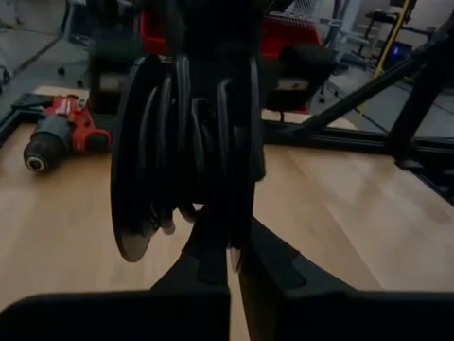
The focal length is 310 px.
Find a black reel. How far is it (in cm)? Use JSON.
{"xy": [189, 159], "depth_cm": 9.6}
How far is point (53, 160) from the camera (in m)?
0.398
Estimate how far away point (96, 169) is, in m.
0.432
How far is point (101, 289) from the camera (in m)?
0.277
